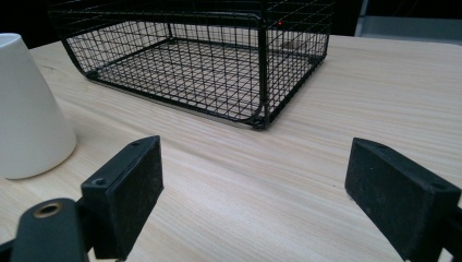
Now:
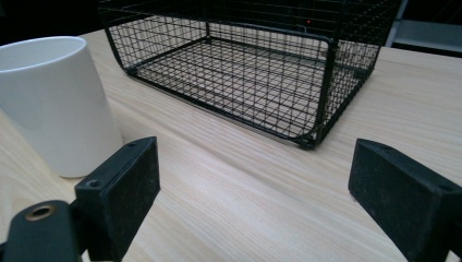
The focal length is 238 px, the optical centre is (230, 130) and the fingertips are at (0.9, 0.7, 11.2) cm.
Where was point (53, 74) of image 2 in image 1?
out of view
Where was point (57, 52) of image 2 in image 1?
out of view
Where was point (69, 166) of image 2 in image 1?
[18, 168]
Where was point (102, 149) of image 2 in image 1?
[54, 149]
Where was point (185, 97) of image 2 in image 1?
[144, 94]
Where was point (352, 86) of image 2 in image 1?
[305, 71]
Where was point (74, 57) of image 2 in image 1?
[4, 50]
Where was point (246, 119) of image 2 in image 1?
[201, 108]
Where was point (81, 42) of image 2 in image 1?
[15, 37]
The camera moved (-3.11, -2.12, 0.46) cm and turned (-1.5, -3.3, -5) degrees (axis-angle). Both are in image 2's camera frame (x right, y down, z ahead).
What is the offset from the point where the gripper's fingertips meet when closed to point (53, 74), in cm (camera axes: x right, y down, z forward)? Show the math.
Match in image 1: out of view, so can't triangulate
Depth by eye ≈ 15.4 cm
Right of the camera ≈ -11.6 cm
Down from the camera ≈ -3.7 cm
Offset = (right, down, depth) − fingertips = (-11.6, -3.7, 15.4) − (0.9, 0.7, 11.2) = (-12.5, -4.4, 4.2) cm
Would the fingertips close on that exact spot? no
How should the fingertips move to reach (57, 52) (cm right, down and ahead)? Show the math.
Match in image 1: out of view, so can't triangulate
Depth by eye ≈ 20.0 cm
Right of the camera ≈ -14.8 cm
Down from the camera ≈ -6.6 cm
Offset = (right, down, depth) − fingertips = (-14.8, -6.6, 20.0) − (0.9, 0.7, 11.2) = (-15.7, -7.3, 8.8) cm
Would the fingertips close on that exact spot? no
